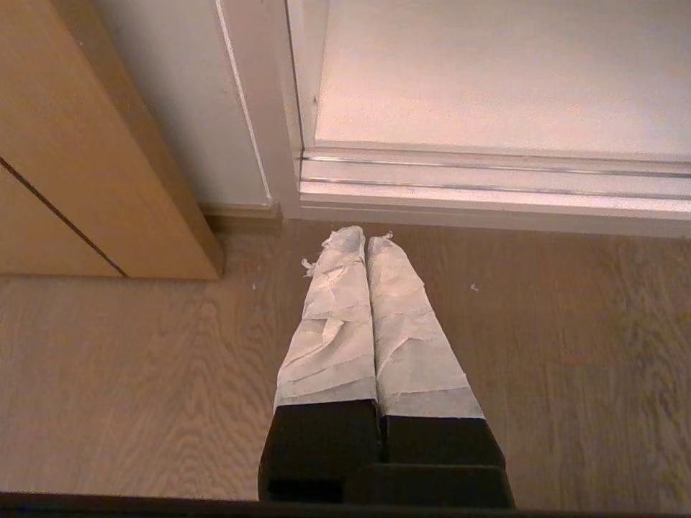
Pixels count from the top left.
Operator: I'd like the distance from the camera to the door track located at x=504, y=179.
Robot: About 78.7 centimeters.
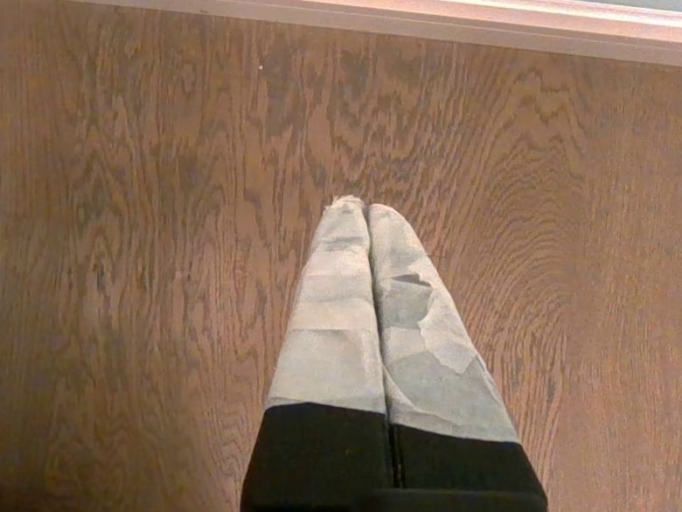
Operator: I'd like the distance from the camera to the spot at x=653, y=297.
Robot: About 63.1 centimeters.
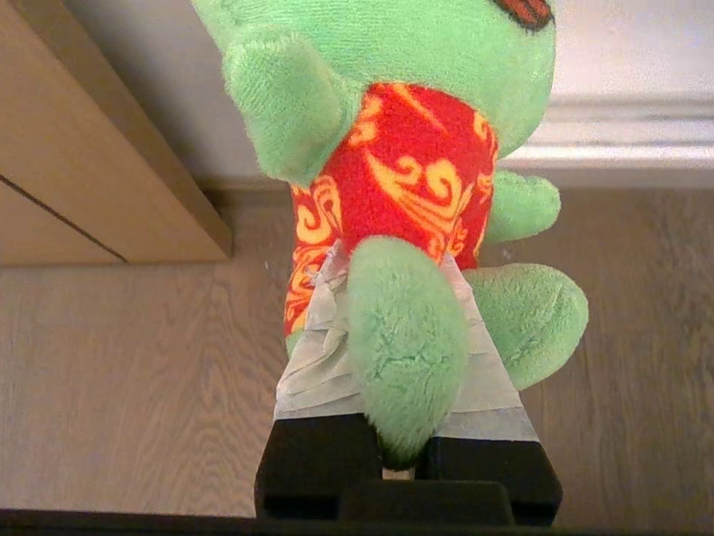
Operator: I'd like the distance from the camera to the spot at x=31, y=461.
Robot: About 65.9 centimeters.
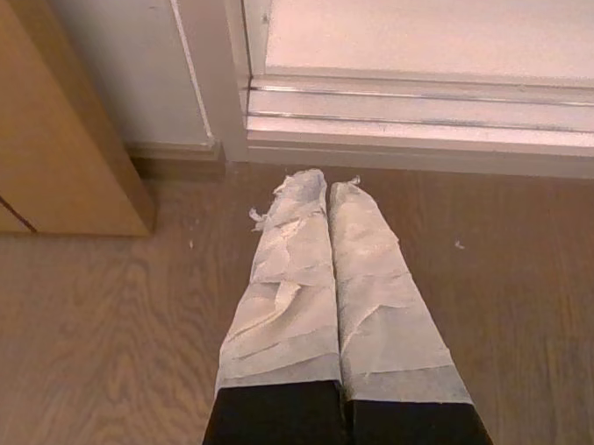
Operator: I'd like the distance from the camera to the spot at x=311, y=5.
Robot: About 85.0 centimeters.
